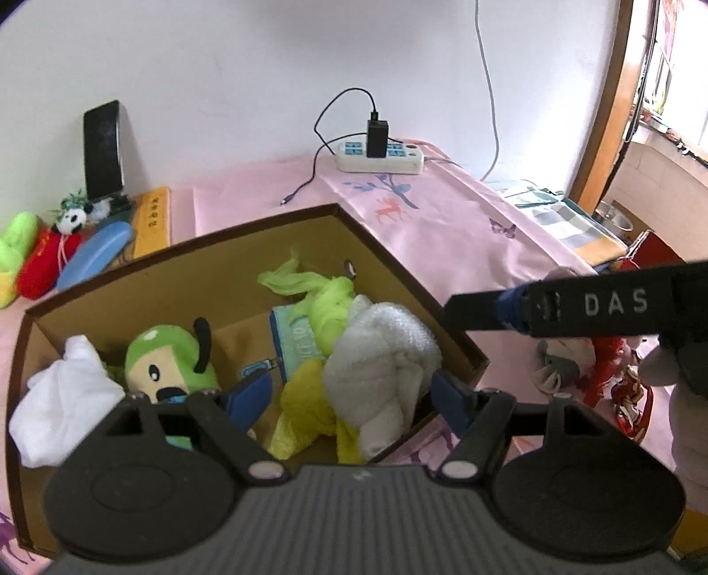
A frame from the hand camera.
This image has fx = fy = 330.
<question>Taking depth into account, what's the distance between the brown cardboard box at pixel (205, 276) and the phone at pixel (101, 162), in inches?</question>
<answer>Roughly 13.8 inches in a straight line.</answer>
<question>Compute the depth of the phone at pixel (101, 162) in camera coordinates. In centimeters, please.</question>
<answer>Estimated at 36.3 centimeters.</answer>
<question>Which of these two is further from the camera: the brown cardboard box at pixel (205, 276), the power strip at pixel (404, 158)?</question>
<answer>The power strip lies farther out.</answer>
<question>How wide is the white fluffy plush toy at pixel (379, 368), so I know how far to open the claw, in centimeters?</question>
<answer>6.1 centimeters, roughly.</answer>
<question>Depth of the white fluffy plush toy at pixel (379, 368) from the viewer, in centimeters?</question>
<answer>The depth is 19.3 centimeters.</answer>
